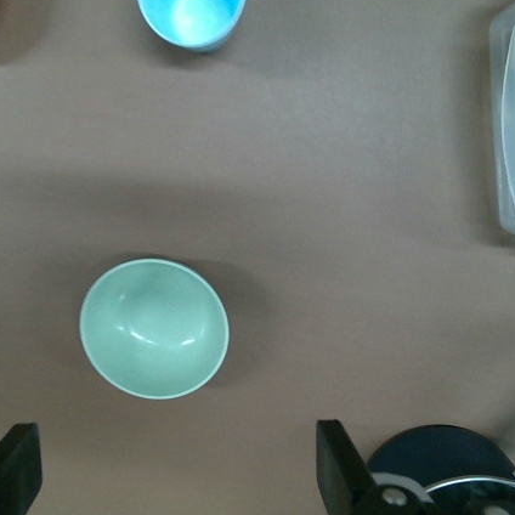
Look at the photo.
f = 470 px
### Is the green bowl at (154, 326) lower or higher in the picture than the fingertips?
higher

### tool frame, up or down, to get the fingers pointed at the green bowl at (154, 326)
down

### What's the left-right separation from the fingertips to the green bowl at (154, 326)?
left by 4.2 centimeters

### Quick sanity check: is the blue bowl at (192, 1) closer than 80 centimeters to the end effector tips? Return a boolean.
true

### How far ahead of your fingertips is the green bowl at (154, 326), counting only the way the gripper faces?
30.8 centimeters

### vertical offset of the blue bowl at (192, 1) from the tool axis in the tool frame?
up by 24.8 centimeters

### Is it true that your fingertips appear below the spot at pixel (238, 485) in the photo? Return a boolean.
false

